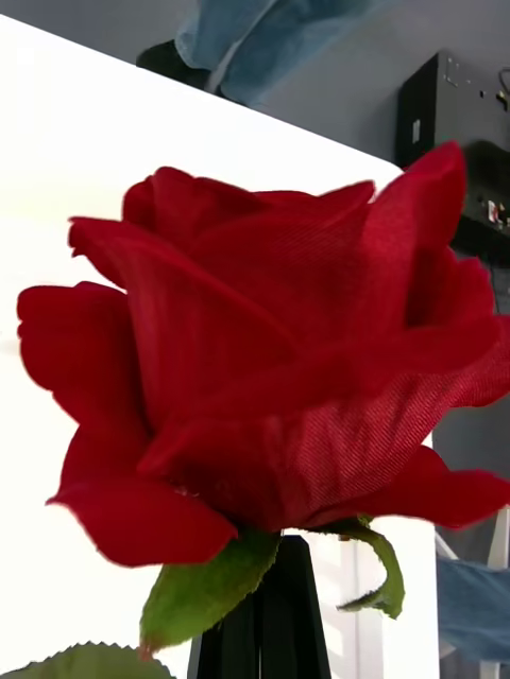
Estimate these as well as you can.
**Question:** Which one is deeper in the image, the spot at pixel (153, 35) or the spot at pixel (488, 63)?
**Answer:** the spot at pixel (488, 63)

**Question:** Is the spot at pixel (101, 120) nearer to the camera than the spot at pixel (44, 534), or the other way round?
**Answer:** the spot at pixel (44, 534)

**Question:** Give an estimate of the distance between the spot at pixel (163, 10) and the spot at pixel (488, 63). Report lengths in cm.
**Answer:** ~163.4 cm

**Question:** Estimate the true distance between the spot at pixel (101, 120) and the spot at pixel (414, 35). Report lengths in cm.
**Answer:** ~202.8 cm

